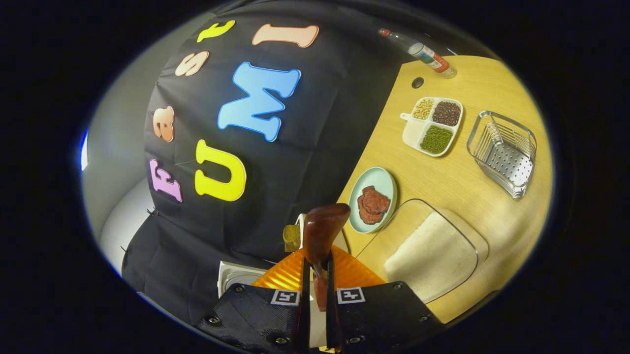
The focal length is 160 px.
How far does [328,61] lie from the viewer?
0.477m

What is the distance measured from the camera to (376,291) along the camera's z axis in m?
0.062

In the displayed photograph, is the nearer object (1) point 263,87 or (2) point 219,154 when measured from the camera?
(1) point 263,87

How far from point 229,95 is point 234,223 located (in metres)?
0.851

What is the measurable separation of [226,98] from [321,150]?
1.787 ft

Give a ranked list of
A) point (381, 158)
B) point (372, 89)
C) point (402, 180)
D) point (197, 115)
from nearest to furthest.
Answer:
point (402, 180) < point (381, 158) < point (372, 89) < point (197, 115)

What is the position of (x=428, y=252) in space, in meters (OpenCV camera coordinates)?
(0.199, 0.147, 0.197)

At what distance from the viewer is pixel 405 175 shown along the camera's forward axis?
34.6 cm

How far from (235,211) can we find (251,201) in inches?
6.07

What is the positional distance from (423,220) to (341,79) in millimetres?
629

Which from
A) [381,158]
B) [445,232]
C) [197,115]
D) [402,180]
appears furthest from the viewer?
[197,115]

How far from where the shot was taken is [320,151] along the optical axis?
70.0 cm

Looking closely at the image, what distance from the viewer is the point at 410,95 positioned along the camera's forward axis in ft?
1.169

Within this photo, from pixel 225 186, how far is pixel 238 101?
506 mm

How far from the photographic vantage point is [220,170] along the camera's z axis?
742 millimetres

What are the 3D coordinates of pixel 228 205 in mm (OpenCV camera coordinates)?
(-525, 174, 831)

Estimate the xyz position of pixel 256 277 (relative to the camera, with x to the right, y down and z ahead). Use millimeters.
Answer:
(-205, 381, 420)

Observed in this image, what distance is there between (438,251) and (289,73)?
31.10 inches

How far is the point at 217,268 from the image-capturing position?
2.634 ft

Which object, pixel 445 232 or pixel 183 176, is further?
pixel 183 176

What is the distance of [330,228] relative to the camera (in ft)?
0.312

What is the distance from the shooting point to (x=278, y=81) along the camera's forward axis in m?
0.536

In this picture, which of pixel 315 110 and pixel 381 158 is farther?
pixel 315 110
